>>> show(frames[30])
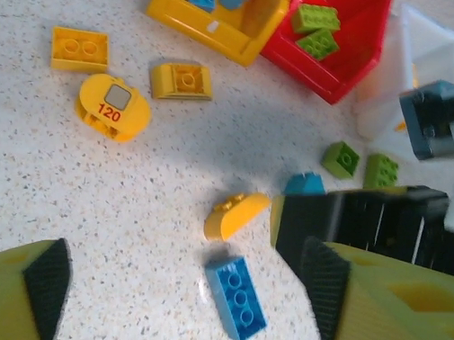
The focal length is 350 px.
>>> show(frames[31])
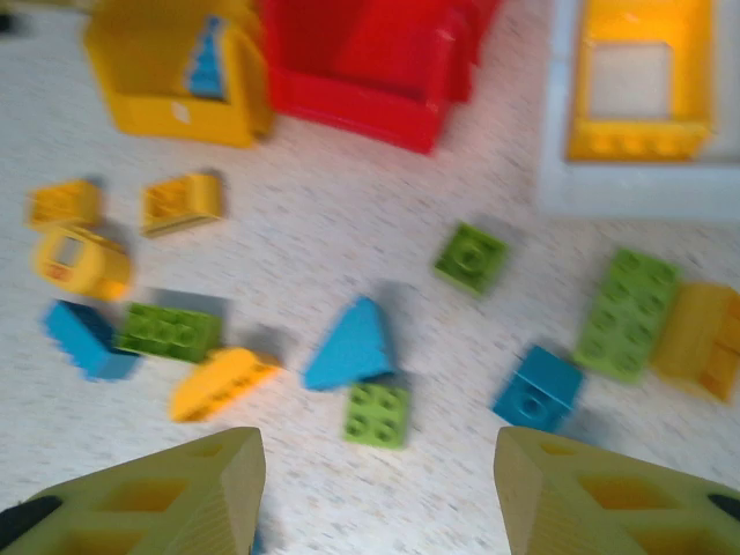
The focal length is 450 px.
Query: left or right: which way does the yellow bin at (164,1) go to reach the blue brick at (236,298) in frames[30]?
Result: Right.
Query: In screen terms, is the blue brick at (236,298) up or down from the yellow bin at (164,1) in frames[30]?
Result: Down.
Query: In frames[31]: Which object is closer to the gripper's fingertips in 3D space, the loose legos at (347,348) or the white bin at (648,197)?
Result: The loose legos.
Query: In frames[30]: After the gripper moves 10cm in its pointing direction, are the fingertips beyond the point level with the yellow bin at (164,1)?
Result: No.
